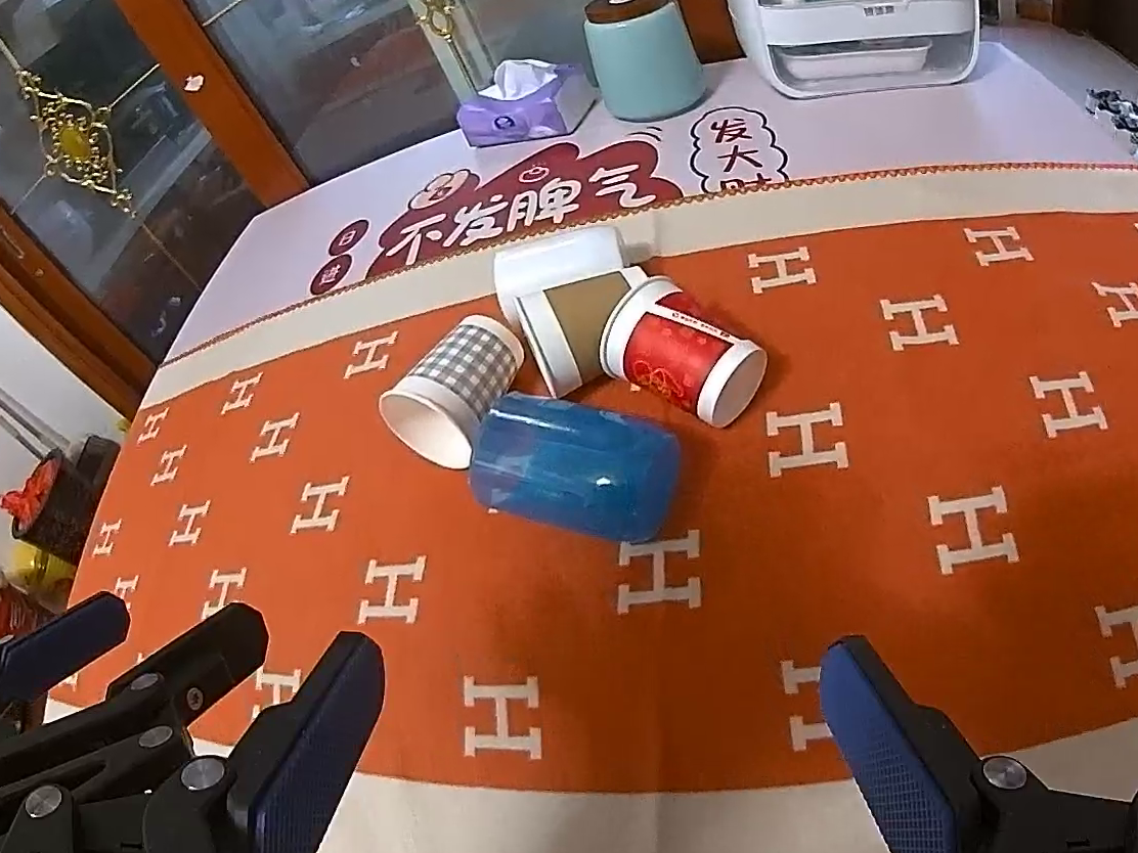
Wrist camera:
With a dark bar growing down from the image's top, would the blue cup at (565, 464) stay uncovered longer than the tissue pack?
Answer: yes
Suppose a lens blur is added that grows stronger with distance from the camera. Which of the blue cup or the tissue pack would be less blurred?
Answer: the blue cup
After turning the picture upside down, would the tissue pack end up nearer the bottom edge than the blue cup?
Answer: yes
